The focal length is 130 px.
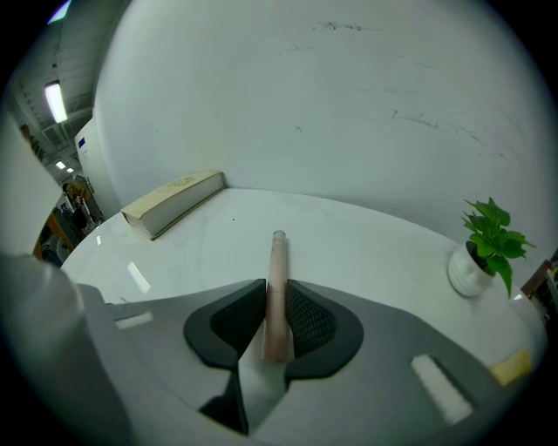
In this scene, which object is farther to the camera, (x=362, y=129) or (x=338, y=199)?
(x=338, y=199)

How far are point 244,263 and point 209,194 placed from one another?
0.223 meters

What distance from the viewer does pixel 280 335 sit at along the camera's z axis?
0.292 ft

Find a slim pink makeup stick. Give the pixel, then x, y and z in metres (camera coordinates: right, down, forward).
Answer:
[277,287], at (-0.002, 0.062, 0.113)

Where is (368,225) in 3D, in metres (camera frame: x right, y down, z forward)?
(0.133, 0.009, 0.176)

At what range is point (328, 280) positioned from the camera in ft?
0.382

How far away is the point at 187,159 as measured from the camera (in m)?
0.337

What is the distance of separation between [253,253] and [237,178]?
0.230 metres

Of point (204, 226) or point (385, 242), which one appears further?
point (204, 226)

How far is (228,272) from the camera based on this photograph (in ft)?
0.427

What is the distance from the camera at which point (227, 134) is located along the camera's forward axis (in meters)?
0.254

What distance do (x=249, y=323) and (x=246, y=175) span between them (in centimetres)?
29.0

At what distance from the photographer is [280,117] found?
0.203 m

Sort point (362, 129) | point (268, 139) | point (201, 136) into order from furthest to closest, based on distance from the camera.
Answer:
point (201, 136) > point (268, 139) > point (362, 129)

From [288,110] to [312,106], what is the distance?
43mm

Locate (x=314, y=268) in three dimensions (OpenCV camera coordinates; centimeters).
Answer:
(3.6, 5.1, 12.8)

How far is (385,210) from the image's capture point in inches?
8.74

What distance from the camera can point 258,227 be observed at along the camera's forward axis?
0.621 feet
